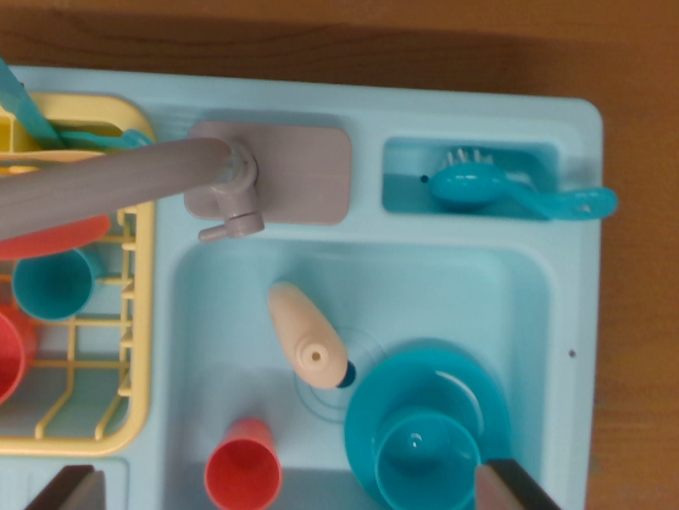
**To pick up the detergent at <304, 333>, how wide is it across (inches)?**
around 1.1 in

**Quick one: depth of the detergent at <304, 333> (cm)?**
around 36.5 cm

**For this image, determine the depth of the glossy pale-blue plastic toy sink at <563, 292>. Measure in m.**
around 0.390 m

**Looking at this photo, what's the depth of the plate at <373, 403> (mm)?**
around 435 mm

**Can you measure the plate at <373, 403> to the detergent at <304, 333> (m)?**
around 0.095 m

